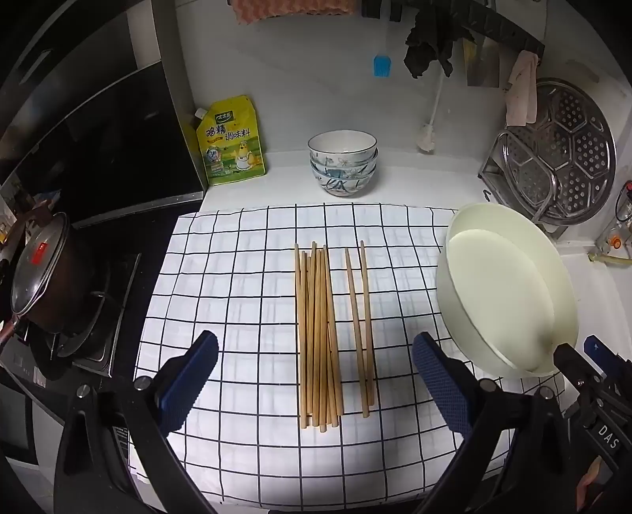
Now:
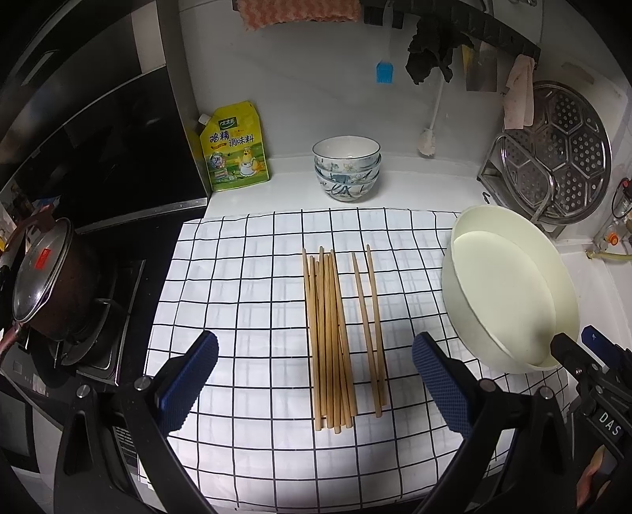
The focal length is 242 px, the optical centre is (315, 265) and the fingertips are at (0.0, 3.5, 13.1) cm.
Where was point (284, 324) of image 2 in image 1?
[273, 319]
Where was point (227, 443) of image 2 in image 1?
[213, 437]
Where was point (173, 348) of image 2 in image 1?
[164, 341]
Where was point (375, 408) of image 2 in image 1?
[363, 408]
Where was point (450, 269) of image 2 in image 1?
[444, 268]
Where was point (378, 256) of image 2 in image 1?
[372, 252]
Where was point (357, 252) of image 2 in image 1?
[350, 247]
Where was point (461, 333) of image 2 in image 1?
[454, 334]
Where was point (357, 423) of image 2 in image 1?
[343, 423]
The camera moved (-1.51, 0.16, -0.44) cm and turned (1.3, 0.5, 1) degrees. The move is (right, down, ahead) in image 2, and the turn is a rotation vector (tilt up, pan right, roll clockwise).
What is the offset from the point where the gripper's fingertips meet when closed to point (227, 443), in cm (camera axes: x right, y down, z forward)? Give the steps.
Same point in image 1: (213, 437)
Lens distortion: too large to triangulate
Estimated depth ~ 21.1 cm
Right of the camera ~ -10.2 cm
Down from the camera ~ 20.7 cm
Offset = (right, down, depth) - fingertips = (-10.2, 20.7, 21.1) - (0.0, 3.5, 13.1) = (-10.2, 17.2, 8.0) cm
Would closing now pinch that exact spot? no
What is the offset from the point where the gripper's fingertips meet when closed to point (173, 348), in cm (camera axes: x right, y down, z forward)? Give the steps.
Same point in image 1: (164, 341)
Lens distortion: too large to triangulate
Estimated depth ~ 27.3 cm
Right of the camera ~ -19.2 cm
Down from the camera ~ 11.2 cm
Offset = (right, down, depth) - fingertips = (-19.2, 11.2, 27.3) - (0.0, 3.5, 13.1) = (-19.2, 7.7, 14.2) cm
Would closing now pinch that exact spot? no
